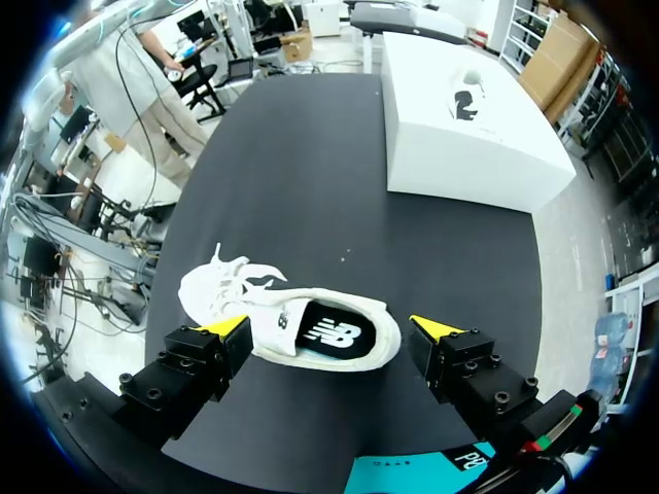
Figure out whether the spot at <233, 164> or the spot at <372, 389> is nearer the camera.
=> the spot at <372, 389>
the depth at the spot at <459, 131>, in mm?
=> approx. 181 mm
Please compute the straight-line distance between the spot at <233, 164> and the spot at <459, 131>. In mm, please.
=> approx. 383 mm
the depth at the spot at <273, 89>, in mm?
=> approx. 467 mm
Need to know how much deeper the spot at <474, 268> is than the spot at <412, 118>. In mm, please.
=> approx. 81 mm
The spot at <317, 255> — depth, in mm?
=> approx. 298 mm
